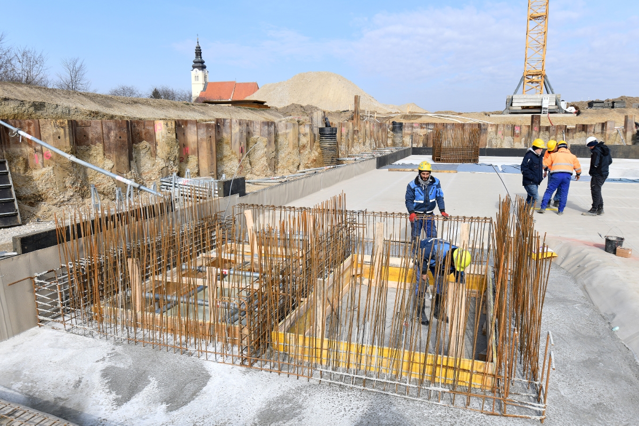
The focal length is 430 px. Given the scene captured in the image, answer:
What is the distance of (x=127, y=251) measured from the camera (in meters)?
5.46

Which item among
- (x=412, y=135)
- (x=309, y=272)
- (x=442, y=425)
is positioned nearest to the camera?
(x=442, y=425)

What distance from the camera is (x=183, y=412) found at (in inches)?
125

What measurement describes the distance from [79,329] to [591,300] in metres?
5.71

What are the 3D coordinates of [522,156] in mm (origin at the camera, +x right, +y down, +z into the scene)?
(11251, -3149, 24094)

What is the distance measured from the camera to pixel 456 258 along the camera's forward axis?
13.8 feet

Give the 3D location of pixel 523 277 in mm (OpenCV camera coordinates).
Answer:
(1638, 520, 3490)

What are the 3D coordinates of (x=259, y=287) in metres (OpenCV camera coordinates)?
(-0.53, 0.67, 3.86)

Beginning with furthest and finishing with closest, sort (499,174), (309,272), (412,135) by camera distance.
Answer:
(412,135)
(499,174)
(309,272)

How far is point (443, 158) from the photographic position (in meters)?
19.7

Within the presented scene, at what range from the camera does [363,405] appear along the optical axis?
3.22 m

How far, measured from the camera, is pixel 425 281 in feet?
15.2

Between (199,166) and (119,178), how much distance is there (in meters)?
3.93

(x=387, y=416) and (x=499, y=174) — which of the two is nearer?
(x=387, y=416)

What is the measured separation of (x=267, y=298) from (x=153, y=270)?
1.13 metres

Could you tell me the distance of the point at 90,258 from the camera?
15.4 ft

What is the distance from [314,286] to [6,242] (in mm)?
4173

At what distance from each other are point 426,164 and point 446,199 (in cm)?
499

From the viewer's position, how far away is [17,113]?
41.5ft

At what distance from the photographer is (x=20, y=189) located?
6.99 m

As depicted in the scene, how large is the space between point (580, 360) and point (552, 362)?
469mm

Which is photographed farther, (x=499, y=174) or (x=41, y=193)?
(x=499, y=174)

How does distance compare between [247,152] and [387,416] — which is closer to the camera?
[387,416]
